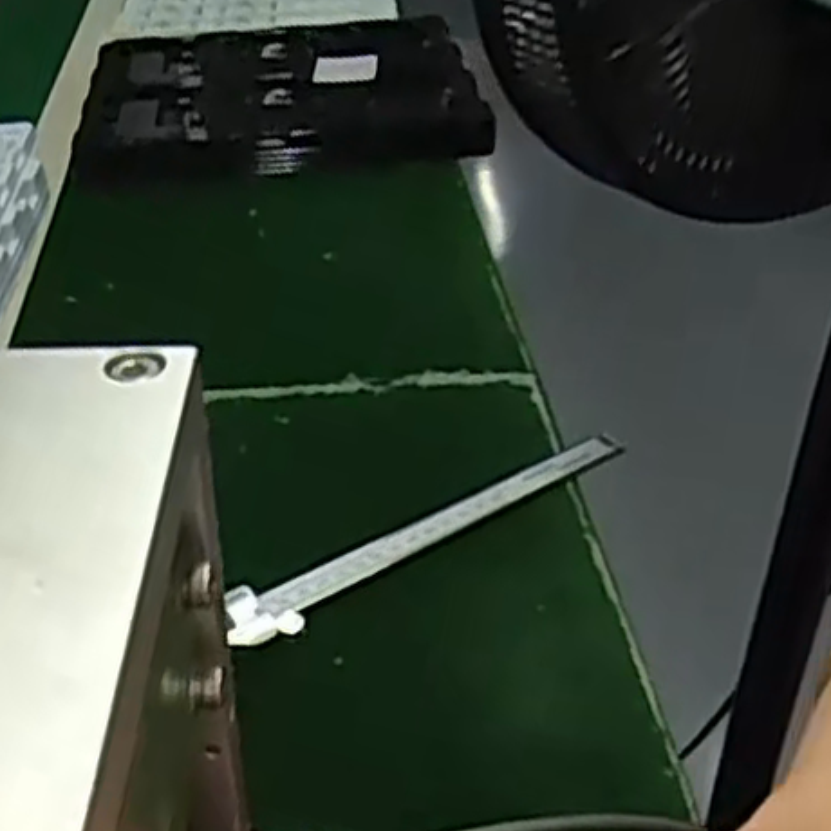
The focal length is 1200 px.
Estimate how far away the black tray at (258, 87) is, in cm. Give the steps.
Edge pixels: (75, 138), (490, 106)
Physical size ≈ 34.4 cm
Apparent size = √((490 - 75)² + (138 - 106)²) = 416 px
Depth = focal length × physical size / apparent size = 1200 × 34.4 / 416 = 99.2 cm
